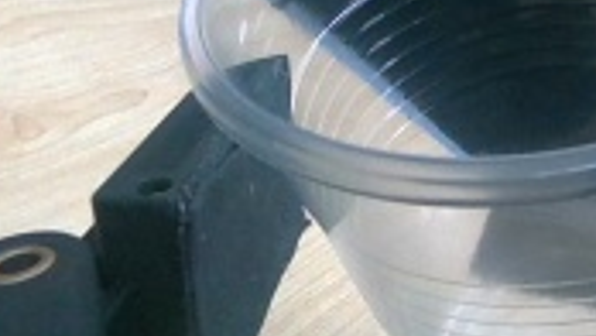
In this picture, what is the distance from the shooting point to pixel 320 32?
11.0cm

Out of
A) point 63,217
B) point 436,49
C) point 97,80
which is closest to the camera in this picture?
point 436,49

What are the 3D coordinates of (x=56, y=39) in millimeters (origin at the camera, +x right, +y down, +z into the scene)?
(-107, -59, 363)

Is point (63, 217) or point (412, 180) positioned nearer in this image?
point (412, 180)

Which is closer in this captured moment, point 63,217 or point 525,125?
point 525,125

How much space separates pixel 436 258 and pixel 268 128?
0.063 ft

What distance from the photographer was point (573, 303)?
0.227 feet

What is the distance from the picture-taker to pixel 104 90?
0.348 m

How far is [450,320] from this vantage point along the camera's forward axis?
0.251 ft

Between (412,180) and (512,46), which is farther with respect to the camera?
(512,46)

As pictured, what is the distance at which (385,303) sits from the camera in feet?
0.269

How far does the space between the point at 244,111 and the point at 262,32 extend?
0.026m

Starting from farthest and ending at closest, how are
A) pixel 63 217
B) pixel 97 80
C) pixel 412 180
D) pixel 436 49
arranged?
pixel 97 80 → pixel 63 217 → pixel 436 49 → pixel 412 180

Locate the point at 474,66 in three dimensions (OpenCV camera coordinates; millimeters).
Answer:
(32, -18, 131)

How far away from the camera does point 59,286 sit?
0.074 meters

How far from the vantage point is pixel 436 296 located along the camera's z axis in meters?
0.074

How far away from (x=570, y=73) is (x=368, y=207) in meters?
0.078

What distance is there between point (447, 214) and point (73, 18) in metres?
0.346

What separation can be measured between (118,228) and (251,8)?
0.100 ft

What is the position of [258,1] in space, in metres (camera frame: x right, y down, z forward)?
(-0.005, -0.021, 0.094)

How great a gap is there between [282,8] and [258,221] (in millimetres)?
28

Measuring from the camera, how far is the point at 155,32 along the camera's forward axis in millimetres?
396

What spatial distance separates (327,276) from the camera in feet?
1.026
